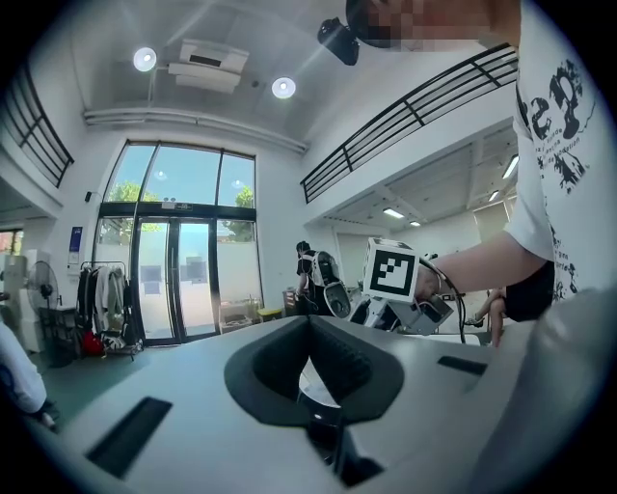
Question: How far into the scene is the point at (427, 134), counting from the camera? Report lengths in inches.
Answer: 69.2

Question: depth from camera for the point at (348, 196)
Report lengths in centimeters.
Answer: 325.9

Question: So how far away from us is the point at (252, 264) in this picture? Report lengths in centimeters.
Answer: 366.0

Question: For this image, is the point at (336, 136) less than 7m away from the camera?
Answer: yes

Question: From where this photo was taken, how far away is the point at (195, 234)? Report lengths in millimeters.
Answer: 2964

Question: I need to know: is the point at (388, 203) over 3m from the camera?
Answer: yes

